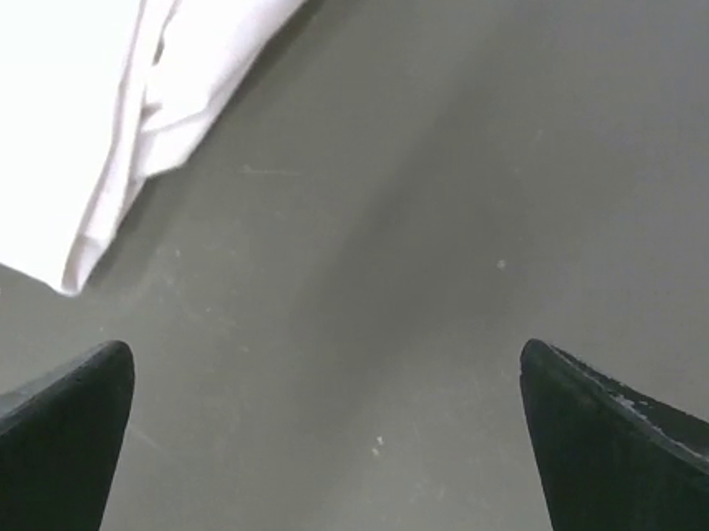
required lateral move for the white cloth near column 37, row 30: Left
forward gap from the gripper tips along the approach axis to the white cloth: 13.5 centimeters
